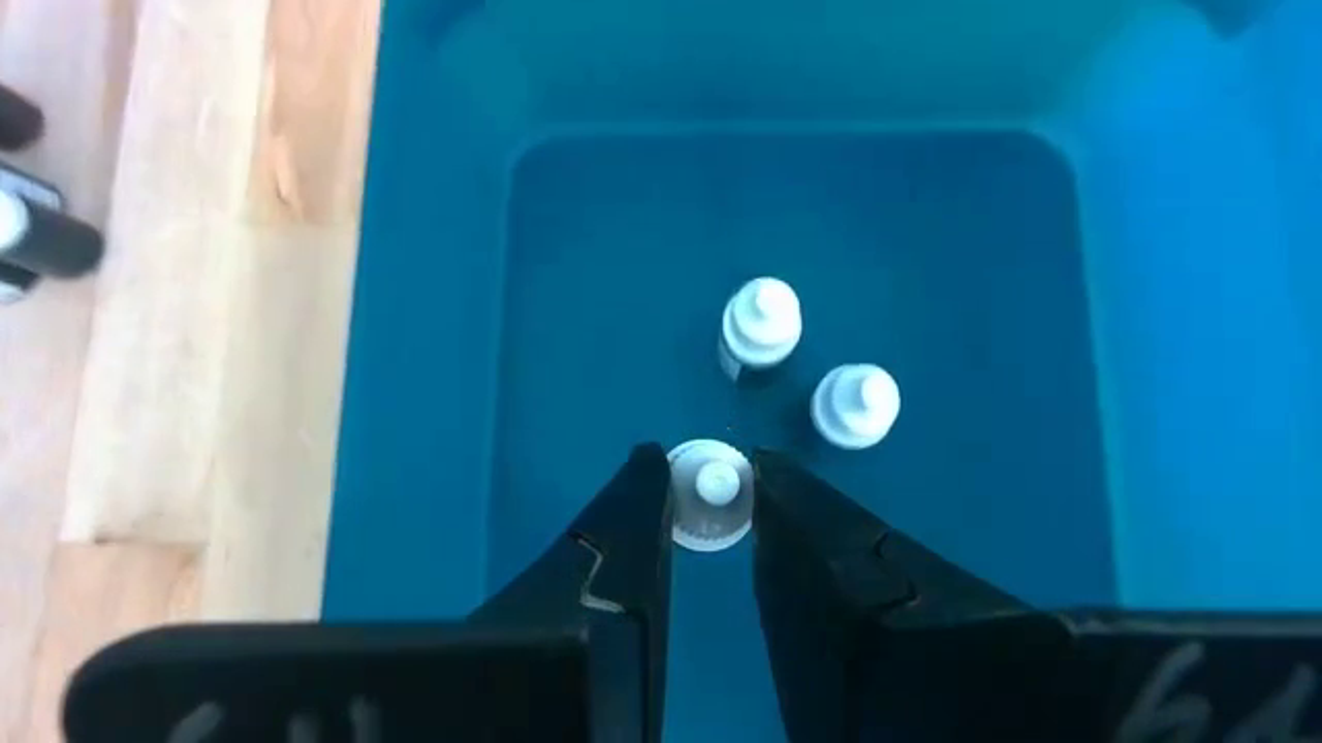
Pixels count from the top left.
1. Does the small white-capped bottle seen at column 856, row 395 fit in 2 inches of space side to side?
Yes
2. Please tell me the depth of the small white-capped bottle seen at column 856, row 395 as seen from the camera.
5.6 inches
